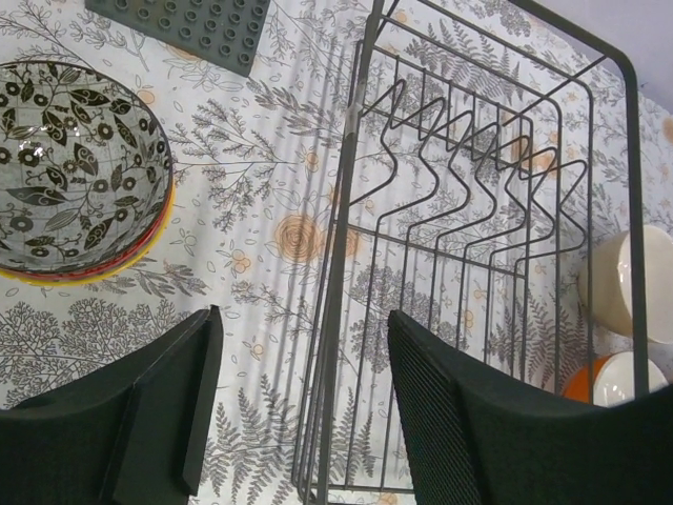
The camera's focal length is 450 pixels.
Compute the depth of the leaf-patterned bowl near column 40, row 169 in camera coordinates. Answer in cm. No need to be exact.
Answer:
26
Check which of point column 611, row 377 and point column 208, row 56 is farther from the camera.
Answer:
point column 611, row 377
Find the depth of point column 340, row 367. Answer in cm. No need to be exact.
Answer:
36
